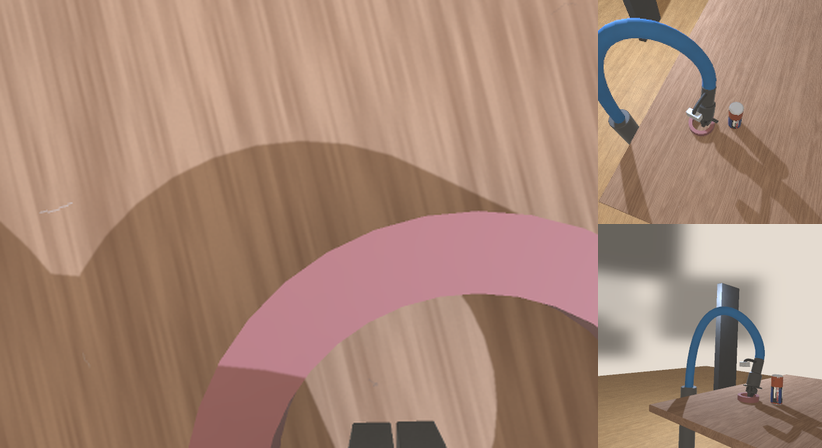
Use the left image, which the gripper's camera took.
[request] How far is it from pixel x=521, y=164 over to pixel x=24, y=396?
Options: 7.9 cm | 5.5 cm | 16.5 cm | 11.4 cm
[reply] 11.4 cm
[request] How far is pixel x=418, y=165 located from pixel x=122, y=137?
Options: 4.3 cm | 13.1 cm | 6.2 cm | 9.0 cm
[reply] 6.2 cm
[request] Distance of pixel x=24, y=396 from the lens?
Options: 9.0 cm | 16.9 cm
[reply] 16.9 cm
